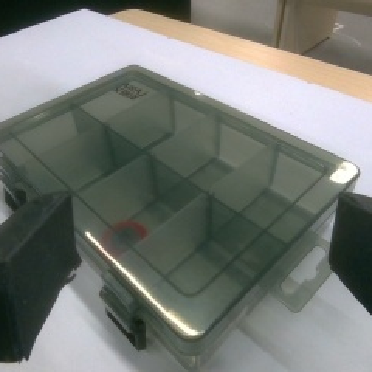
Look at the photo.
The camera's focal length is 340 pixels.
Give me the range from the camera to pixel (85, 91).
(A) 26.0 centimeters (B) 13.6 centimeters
A
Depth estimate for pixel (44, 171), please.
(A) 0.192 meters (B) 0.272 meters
A
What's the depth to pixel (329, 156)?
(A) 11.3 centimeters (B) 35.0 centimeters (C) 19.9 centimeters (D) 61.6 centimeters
C
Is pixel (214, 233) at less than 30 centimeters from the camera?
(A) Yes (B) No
A
